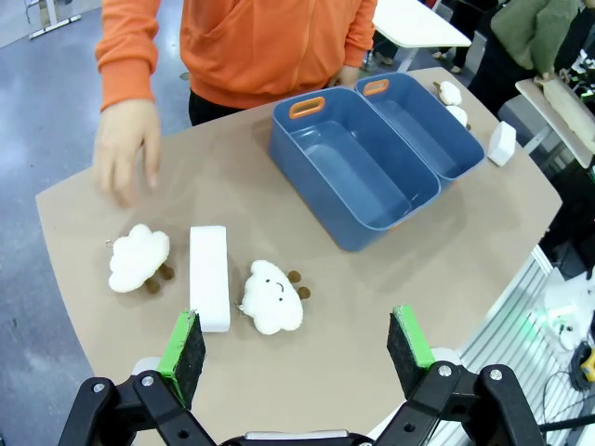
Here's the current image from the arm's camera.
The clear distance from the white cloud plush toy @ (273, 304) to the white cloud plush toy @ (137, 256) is 11.9 cm.
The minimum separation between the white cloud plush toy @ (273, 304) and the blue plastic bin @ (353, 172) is 11.1 cm.
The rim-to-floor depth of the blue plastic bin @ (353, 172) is 8.8 cm.
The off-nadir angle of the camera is 33 degrees.
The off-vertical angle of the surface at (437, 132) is 5 degrees.
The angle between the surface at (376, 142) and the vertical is 1 degree.
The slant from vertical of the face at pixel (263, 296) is 75 degrees.
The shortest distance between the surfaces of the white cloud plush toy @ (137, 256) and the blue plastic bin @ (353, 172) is 22.0 cm.
